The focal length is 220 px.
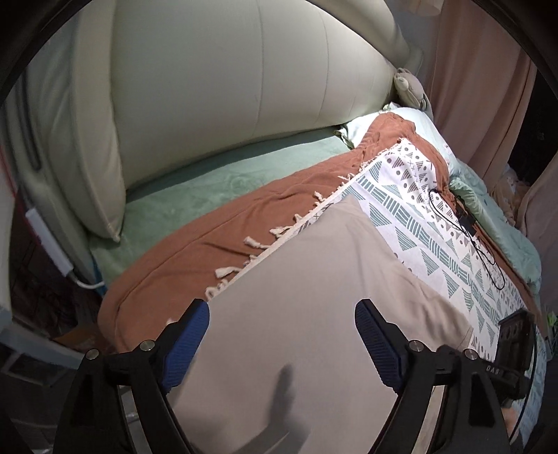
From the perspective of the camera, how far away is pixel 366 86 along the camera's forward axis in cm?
58.3

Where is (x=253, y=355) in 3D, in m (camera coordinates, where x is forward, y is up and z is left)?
(0.166, -0.097, 0.023)

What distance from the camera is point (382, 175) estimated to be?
530mm

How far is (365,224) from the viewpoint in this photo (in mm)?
329

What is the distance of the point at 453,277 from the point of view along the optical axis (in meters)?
0.390

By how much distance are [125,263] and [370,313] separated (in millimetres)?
266

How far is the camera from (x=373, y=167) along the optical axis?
0.523 meters

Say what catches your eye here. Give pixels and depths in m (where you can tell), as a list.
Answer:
- green sheet (195, 195): 0.321 m
- rust blanket (216, 238): 0.273 m
- black cable (464, 223)
- patterned bedspread (435, 223): 0.510 m
- large beige garment (331, 279): 0.244 m
- green duvet (498, 217)

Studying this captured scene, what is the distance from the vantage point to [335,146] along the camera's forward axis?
24.64 inches

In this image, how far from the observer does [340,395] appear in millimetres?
164

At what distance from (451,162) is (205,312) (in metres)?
1.055

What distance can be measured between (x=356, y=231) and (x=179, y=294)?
261 mm

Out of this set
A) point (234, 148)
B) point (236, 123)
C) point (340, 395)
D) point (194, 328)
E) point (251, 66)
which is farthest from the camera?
point (234, 148)

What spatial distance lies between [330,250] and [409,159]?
20.11 inches

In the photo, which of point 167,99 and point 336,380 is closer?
point 336,380

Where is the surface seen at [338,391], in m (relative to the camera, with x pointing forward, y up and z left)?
(0.166, -0.144, -0.057)

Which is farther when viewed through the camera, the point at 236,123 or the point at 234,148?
the point at 234,148

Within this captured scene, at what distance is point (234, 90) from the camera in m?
0.271
